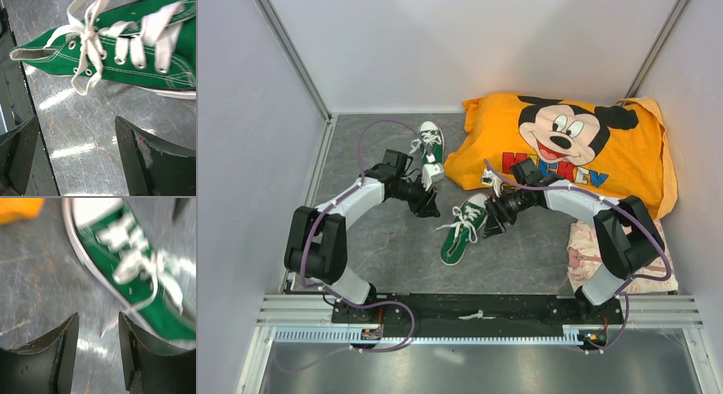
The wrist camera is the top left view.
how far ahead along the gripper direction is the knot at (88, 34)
Measured along the approach axis, the fingertips are short of the knot at (88, 34) by 50 mm.
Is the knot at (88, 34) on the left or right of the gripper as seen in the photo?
In the photo, the knot at (88, 34) is found to the right of the gripper.
